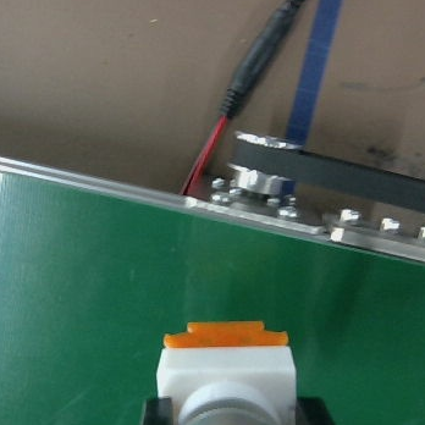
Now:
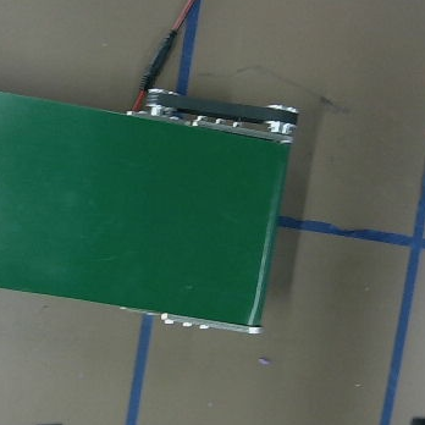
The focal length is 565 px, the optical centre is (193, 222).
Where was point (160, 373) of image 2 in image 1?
out of view
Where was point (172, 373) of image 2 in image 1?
out of view
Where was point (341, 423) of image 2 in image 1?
out of view
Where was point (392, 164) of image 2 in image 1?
out of view
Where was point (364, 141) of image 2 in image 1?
out of view
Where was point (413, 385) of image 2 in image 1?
out of view
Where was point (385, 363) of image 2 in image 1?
out of view
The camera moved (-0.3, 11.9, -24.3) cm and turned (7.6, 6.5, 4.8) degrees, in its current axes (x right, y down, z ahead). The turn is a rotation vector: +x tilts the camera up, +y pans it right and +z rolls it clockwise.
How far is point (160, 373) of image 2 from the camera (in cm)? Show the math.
Match in image 1: out of view, so can't triangulate
Depth ≈ 50.6 cm
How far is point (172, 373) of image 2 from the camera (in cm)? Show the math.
Match in image 1: out of view, so can't triangulate
Depth ≈ 50.6 cm
